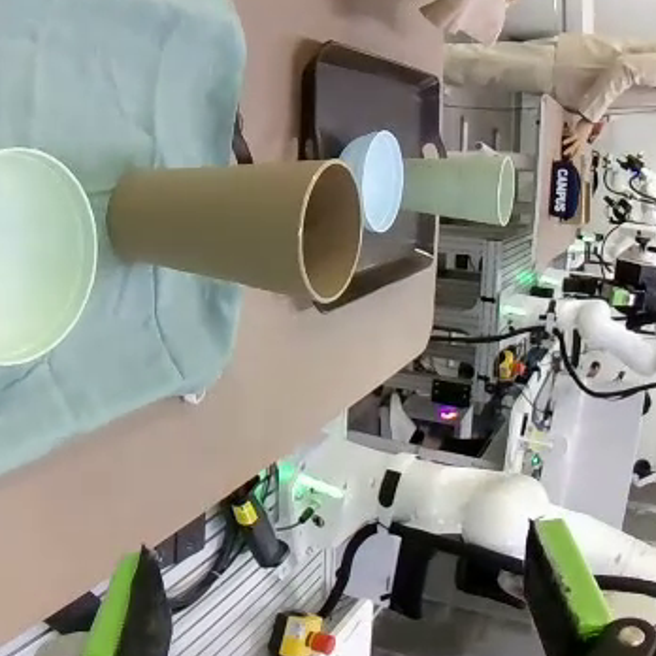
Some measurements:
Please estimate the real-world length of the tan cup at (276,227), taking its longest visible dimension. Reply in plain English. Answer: Probably 17.0 centimeters.
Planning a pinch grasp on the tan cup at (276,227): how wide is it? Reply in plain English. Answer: 7.0 centimeters, roughly.
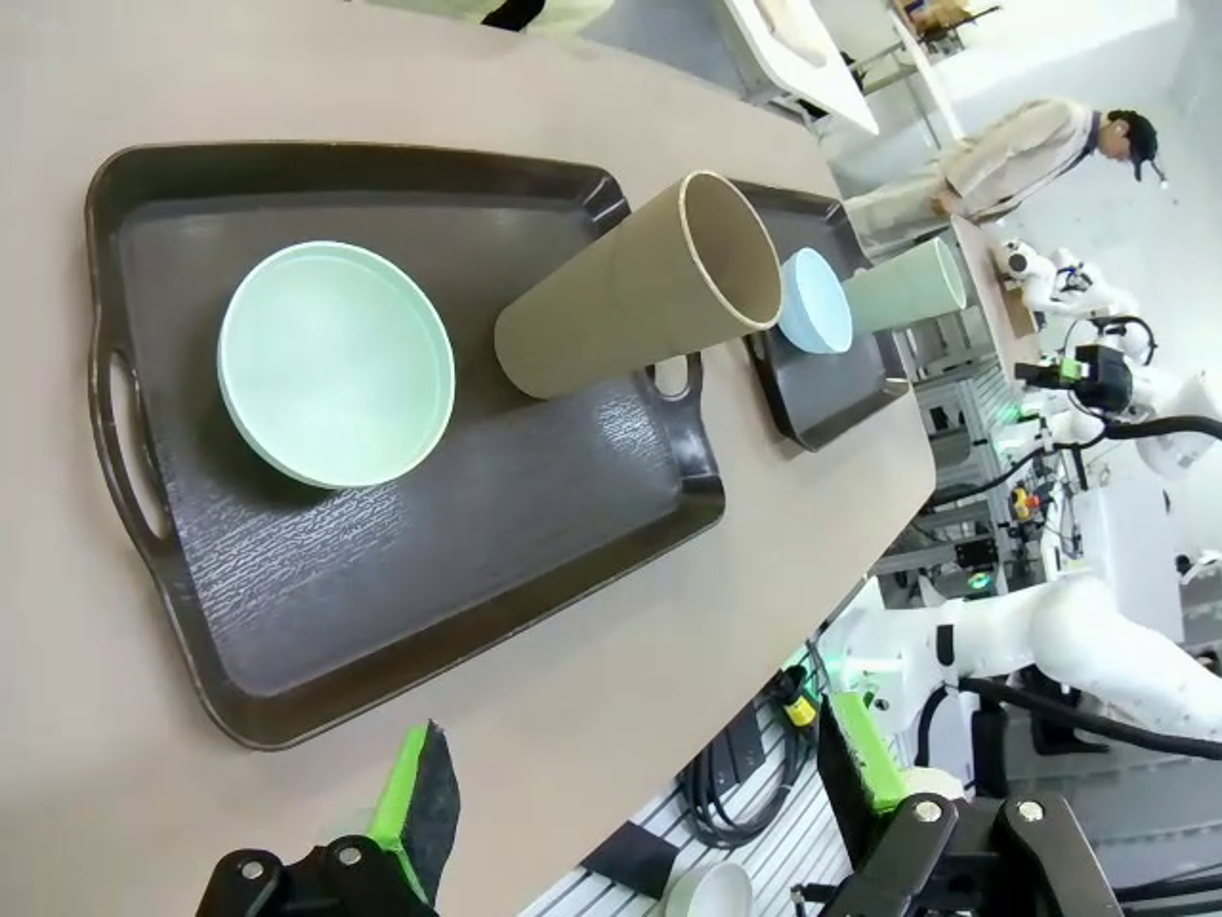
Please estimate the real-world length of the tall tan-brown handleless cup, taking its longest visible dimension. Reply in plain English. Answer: Probably 17.7 centimeters.
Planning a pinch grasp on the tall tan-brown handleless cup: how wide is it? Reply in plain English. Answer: 7.6 centimeters, roughly.
